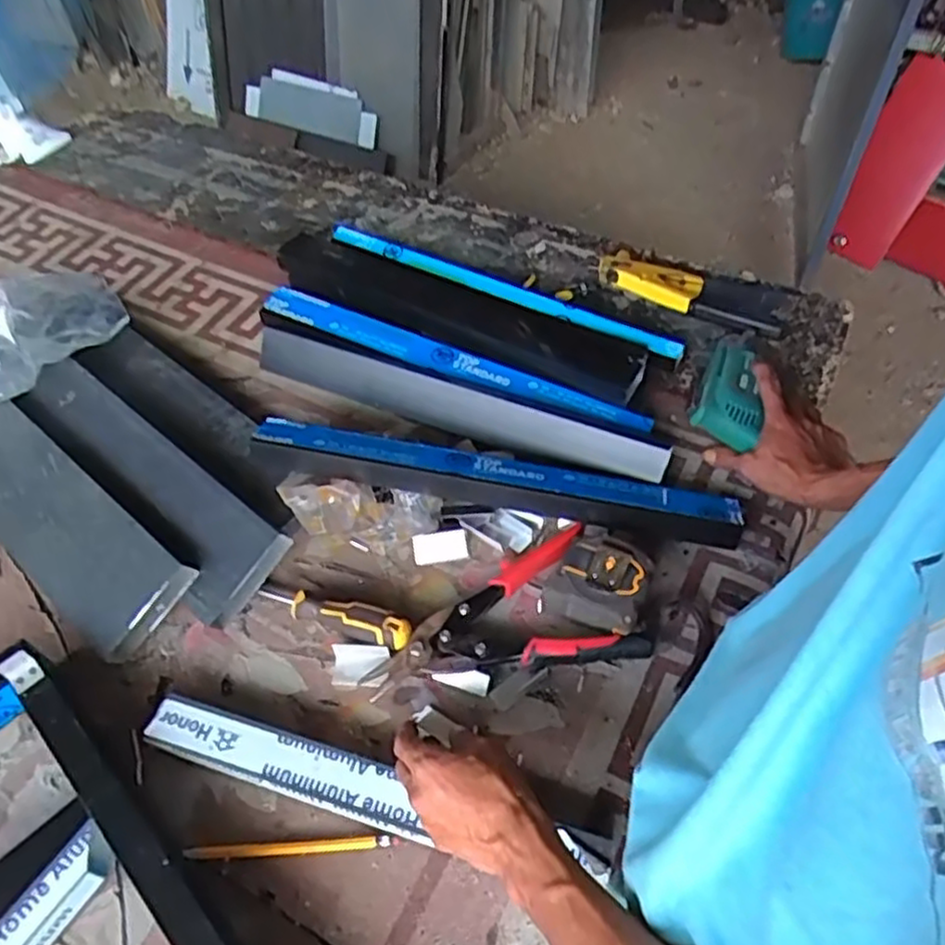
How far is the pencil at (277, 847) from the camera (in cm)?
53.4
